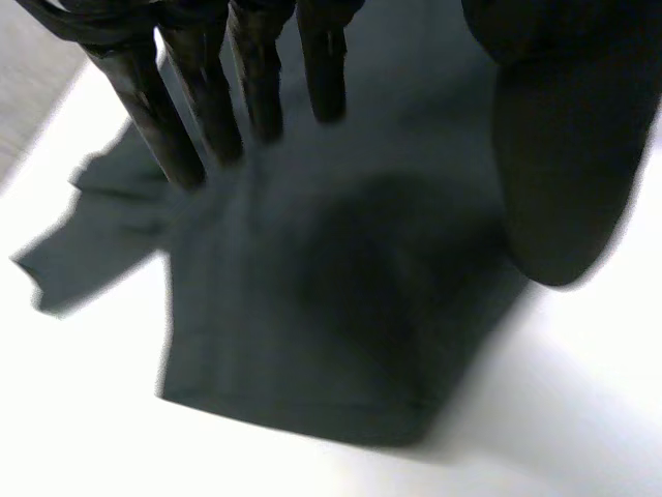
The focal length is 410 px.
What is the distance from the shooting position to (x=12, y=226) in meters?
0.54

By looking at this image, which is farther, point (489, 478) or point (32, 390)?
point (32, 390)

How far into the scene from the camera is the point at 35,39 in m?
0.67

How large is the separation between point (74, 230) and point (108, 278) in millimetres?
104

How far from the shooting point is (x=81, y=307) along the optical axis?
359mm

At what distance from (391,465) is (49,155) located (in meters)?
0.65

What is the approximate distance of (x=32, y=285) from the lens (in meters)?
0.43

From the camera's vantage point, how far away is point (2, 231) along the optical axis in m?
0.56

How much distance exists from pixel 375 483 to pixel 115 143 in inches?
18.18

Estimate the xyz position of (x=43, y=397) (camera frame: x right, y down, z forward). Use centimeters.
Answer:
(-23.4, 11.8, 32.7)

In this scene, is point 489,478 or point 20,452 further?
point 20,452

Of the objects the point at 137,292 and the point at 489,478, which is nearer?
the point at 489,478

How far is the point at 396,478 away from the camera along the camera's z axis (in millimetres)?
204

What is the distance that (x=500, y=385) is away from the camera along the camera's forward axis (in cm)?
20.6

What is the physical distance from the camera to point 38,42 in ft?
2.22

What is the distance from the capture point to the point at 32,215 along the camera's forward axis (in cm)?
51.9

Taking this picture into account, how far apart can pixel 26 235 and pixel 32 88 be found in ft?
1.10

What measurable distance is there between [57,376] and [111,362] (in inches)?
2.33

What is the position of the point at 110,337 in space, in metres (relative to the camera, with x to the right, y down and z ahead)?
(-0.180, 0.069, 0.326)

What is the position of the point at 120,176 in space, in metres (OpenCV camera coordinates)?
(-0.227, -0.081, 0.433)
